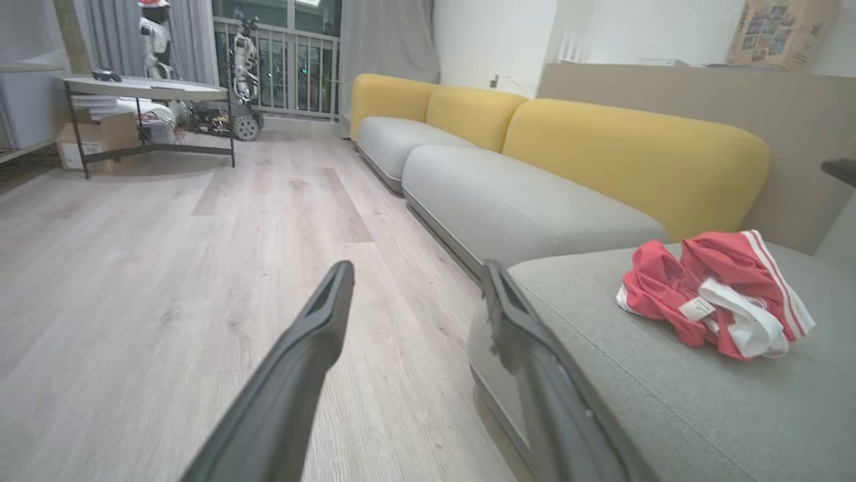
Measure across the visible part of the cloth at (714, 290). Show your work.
Real size: about 16.0 cm
Edges: (712, 232), (717, 348)
Size in the image = sqrt((717 - 712)^2 + (348 - 232)^2) = 116 px
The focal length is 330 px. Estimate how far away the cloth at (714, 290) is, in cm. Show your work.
Distance from the camera = focal length * real size / size in the image = 330 * 16.0 / 116 = 45.5 cm
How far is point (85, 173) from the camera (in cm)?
158.5
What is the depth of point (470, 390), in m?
0.767
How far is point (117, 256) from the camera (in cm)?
105.5
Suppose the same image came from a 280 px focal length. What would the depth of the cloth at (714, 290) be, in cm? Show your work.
Distance from the camera = focal length * real size / size in the image = 280 * 16.0 / 116 = 38.6 cm
